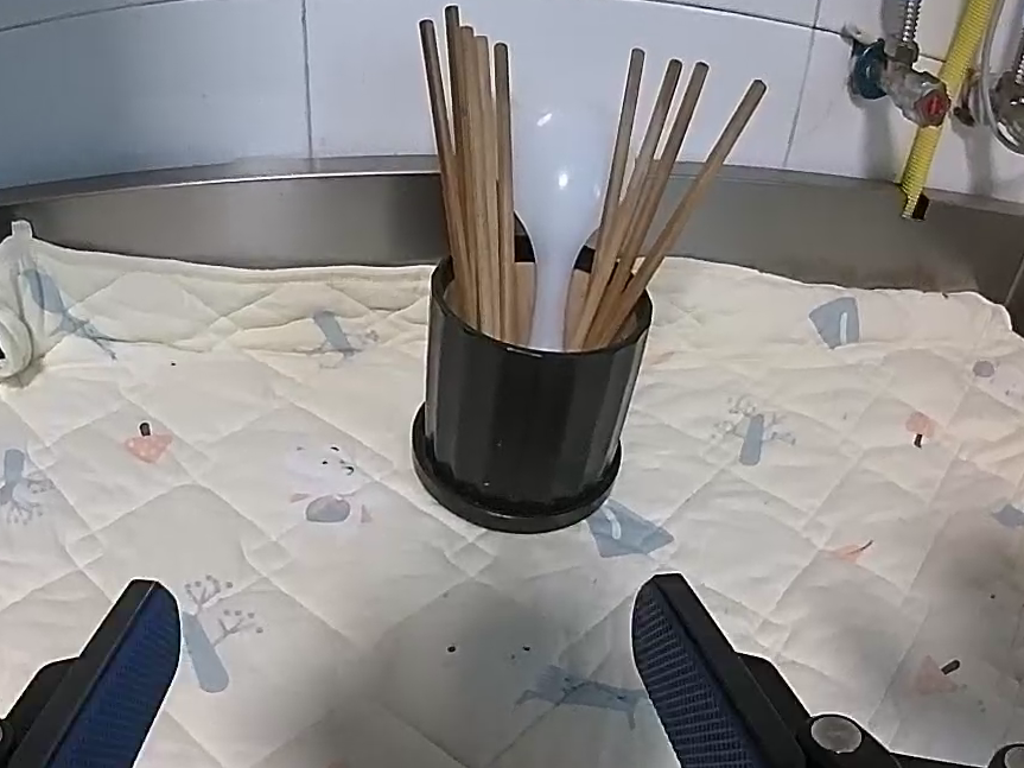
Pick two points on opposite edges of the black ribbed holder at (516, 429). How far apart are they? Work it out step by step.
Physical size ~ 9.5 cm
Edge pixels: (426, 387), (624, 421)
Size in pixels = sqrt((624 - 426)**2 + (421 - 387)**2) = 201 px
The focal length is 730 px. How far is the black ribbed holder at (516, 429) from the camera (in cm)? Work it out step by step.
Distance from the camera = focal length * physical size / size in pixels = 730 * 9.5 / 201 = 34.5 cm
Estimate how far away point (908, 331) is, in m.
0.470
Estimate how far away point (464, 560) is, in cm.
34.6
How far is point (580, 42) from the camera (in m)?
0.398
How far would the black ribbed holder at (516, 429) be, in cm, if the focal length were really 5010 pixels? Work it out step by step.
Distance from the camera = focal length * physical size / size in pixels = 5010 * 9.5 / 201 = 236.8 cm
